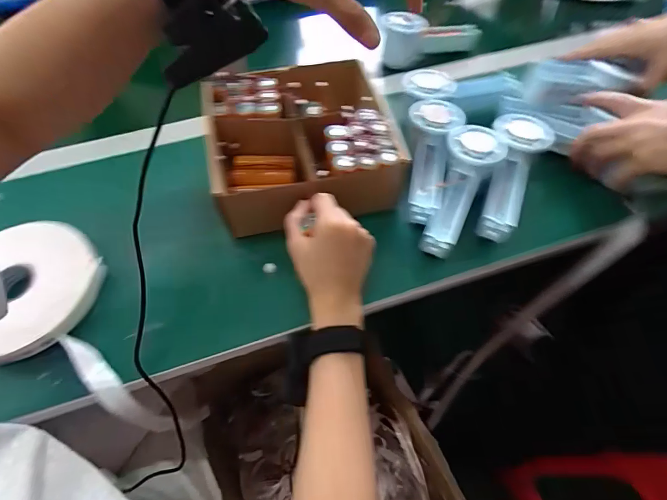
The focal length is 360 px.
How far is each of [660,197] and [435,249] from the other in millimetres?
293

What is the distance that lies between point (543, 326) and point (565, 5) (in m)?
0.643

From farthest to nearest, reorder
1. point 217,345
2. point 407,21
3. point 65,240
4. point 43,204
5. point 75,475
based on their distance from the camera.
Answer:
point 407,21 → point 43,204 → point 65,240 → point 217,345 → point 75,475

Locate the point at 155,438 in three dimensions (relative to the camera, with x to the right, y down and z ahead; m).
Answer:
(-0.240, 0.253, 0.485)

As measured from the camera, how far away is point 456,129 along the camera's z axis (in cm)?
40.2

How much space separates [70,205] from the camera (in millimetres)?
436

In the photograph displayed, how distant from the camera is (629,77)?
1.437 ft

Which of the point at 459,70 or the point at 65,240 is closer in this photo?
the point at 65,240

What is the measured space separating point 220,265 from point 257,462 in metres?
0.551

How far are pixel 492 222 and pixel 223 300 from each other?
0.283 meters

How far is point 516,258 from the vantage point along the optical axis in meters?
0.387

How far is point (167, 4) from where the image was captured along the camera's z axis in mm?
220

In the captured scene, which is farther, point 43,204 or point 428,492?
point 428,492

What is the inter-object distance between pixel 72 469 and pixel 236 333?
0.497 ft

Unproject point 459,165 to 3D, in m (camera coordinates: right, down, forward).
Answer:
(0.136, -0.091, 0.388)

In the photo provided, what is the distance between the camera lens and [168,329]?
1.150 feet

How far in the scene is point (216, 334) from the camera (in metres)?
0.347

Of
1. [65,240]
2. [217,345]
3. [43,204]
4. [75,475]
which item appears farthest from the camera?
[43,204]

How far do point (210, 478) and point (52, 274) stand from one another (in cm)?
35.6

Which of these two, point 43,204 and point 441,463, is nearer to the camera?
point 43,204

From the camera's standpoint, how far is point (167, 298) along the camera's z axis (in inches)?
14.53

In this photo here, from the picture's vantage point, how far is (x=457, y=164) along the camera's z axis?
1.271 feet

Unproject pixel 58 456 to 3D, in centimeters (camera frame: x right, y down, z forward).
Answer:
(-17.2, 12.9, 22.5)
